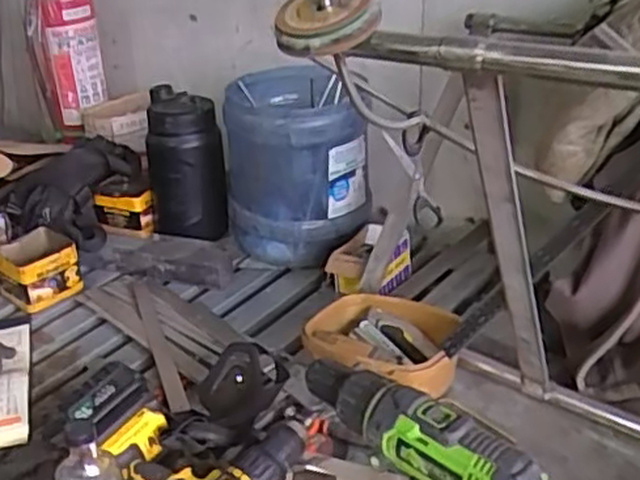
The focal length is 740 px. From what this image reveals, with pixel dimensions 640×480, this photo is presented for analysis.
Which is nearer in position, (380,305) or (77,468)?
(77,468)

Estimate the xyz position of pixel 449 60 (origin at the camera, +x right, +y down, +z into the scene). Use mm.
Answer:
(95, -135, 577)

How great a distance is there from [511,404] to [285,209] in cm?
47.3

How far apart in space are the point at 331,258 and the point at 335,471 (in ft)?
1.313

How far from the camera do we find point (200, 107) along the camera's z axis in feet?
4.101

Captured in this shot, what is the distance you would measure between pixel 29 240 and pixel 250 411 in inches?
22.04

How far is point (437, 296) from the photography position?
1.195m

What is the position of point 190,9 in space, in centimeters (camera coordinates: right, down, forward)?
(-28.2, -50.0, 157.6)

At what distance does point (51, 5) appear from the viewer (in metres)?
1.473

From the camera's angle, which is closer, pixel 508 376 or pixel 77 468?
pixel 77 468

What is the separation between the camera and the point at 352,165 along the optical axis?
1.184 m

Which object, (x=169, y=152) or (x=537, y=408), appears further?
(x=169, y=152)

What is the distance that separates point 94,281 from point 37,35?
60.4 cm

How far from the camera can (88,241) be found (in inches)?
49.42

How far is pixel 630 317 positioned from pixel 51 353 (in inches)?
30.55

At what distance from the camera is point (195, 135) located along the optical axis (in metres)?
1.245

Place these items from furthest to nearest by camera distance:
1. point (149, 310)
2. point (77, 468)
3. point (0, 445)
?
1. point (149, 310)
2. point (0, 445)
3. point (77, 468)

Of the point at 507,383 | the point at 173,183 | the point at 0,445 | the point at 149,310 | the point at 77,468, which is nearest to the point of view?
the point at 77,468

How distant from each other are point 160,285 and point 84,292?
0.128 m

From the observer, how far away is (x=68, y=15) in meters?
1.485

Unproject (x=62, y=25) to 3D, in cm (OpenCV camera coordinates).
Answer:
(-54.1, -45.2, 148.9)

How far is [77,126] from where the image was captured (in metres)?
1.600

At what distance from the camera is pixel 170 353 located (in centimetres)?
106.8
